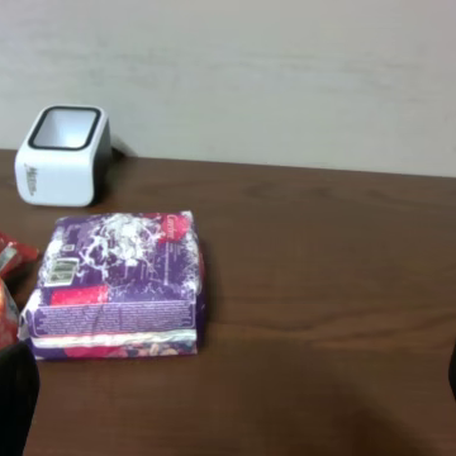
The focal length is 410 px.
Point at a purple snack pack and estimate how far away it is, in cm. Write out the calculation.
Location: (114, 308)
Edges: (36, 286), (202, 283)
Span in pixels = sqrt((202 - 36)^2 + (286 - 283)^2) = 166 px
True span: about 11.1 cm
Depth = focal length * true span / span in pixels = 410 * 11.1 / 166 = 27.4 cm
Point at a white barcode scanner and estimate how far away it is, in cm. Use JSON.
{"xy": [63, 153], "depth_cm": 45.4}
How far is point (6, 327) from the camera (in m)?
0.267
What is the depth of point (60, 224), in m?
0.347
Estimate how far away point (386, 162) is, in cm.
59.8
